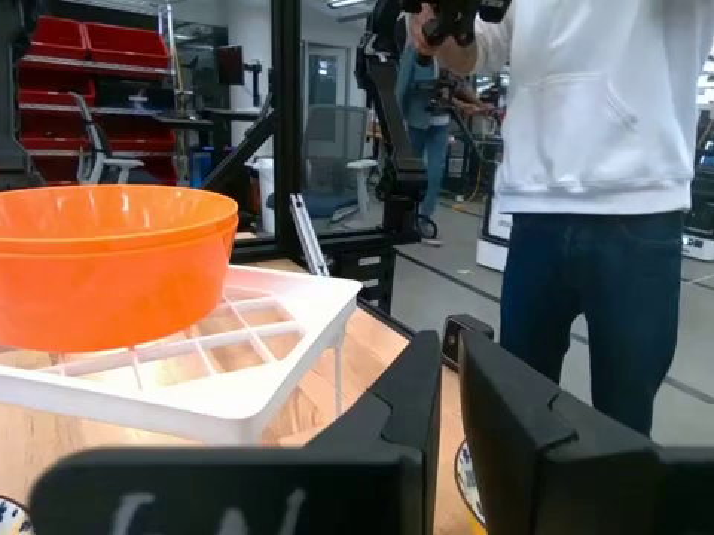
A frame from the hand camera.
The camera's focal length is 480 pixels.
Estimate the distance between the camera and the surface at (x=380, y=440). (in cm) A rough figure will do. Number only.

6

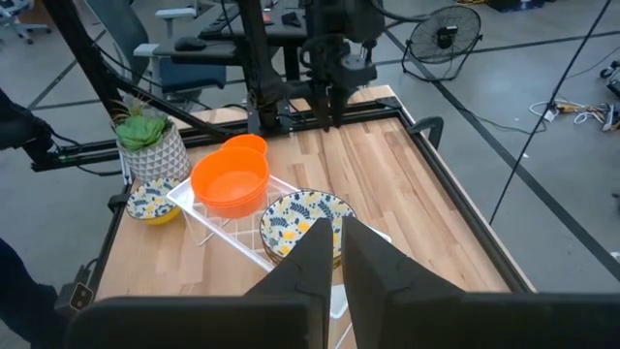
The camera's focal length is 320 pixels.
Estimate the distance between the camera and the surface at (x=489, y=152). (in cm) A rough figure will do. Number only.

206

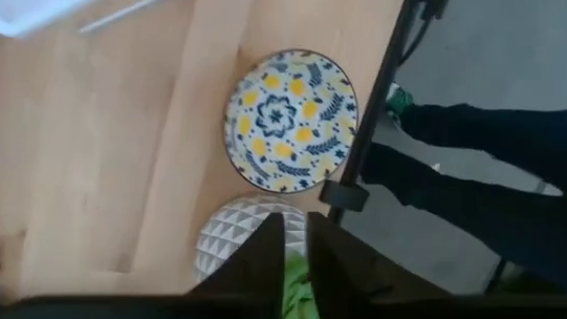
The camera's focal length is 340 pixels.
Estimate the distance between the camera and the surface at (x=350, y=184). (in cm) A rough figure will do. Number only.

39

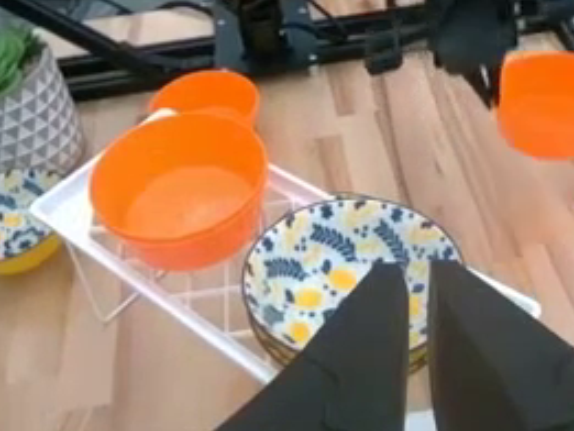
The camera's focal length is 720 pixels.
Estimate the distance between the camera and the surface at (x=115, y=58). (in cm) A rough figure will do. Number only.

85

